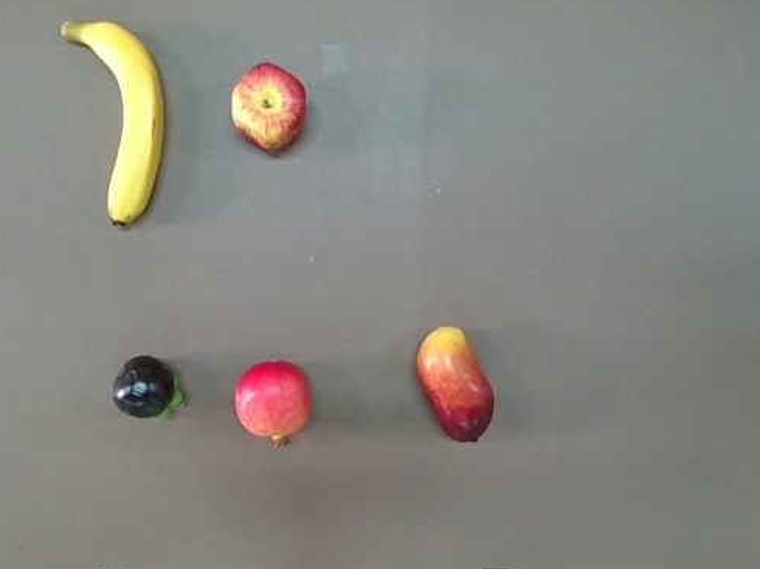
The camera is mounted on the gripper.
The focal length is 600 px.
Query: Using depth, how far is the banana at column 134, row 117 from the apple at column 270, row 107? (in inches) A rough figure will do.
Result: 5 inches
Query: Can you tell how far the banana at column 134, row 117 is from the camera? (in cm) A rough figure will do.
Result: 56 centimetres
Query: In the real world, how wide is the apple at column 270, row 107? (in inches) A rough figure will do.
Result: 3 inches
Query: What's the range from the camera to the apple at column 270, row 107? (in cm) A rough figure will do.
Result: 55 centimetres
